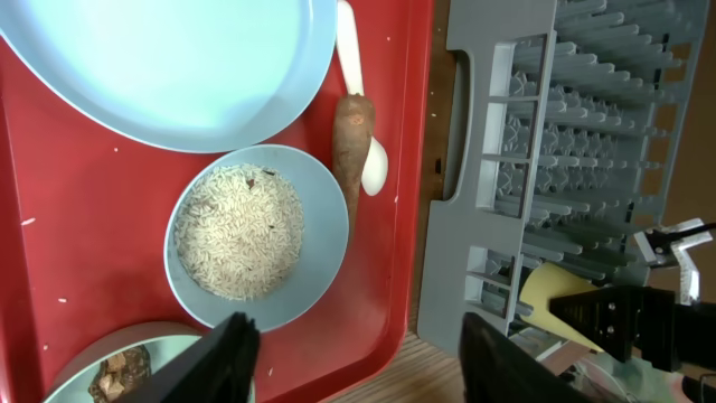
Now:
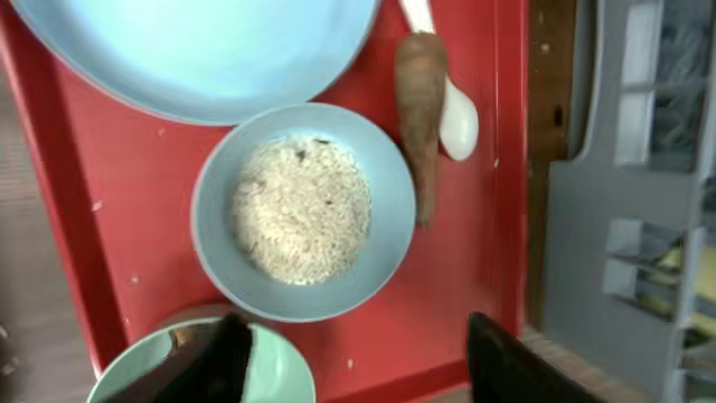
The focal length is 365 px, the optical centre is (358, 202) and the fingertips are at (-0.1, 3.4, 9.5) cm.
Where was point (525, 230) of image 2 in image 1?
[413, 253]
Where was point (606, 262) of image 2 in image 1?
[466, 277]
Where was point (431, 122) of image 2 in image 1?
[359, 165]
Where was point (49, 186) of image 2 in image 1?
out of view
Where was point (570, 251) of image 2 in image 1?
[440, 269]
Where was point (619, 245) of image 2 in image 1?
[473, 265]
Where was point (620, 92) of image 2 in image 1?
[481, 156]
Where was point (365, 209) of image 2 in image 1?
[299, 234]
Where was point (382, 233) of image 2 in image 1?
[311, 255]
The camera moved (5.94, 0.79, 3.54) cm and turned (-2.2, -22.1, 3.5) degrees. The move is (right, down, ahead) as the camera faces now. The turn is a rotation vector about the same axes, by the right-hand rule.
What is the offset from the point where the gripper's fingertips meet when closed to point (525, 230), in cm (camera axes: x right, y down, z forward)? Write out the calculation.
Same point in image 1: (413, 253)
Lens distortion: small
Without the rotation = (413, 253) rotated by (2.2, 22.1, -3.5) degrees = (577, 236)
Disparity in x = 577 − 525 = 52 px
Pixels from centre = 577 − 358 = 219 px
Depth = (focal length × move right − pixels from centre × move ahead) / disparity = (365 × 5.94 − 219 × 3.54) / 52 = (2168.1 − 775.26) / 52 = 1392.84 / 52 = 26.8 cm
Right of the camera = (x − centre x) × depth / focal length = (525 − 358) × 26.8 / 365 = 12.3 cm
Down from the camera = (y − centre y) × depth / focal length = (230 − 202) × 26.8 / 365 = 2.1 cm
From the fingertips = (right, down, depth) − fingertips = (12.3, 2.1, 26.8) − (-0.1, 3.4, 9.5) = (12.4, -1.3, 17.3) cm
Between the fingers? no
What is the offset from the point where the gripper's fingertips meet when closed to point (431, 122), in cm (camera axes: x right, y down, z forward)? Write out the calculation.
Same point in image 1: (359, 165)
Lens distortion: small
Without the rotation = (359, 165) rotated by (2.2, 22.1, -3.5) degrees = (505, 143)
Disparity in x = 505 − 431 = 74 px
Pixels from centre = 505 − 358 = 147 px
Depth = (focal length × move right − pixels from centre × move ahead) / disparity = (365 × 5.94 − 147 × 3.54) / 74 = (2168.1 − 520.38) / 74 = 1647.72 / 74 = 22.3 cm
Right of the camera = (x − centre x) × depth / focal length = (431 − 358) × 22.3 / 365 = 4.5 cm
Down from the camera = (y − centre y) × depth / focal length = (122 − 202) × 22.3 / 365 = -4.9 cm
From the fingertips = (right, down, depth) − fingertips = (4.5, -4.9, 22.3) − (-0.1, 3.4, 9.5) = (4.6, -8.3, 12.8) cm
Between the fingers? no
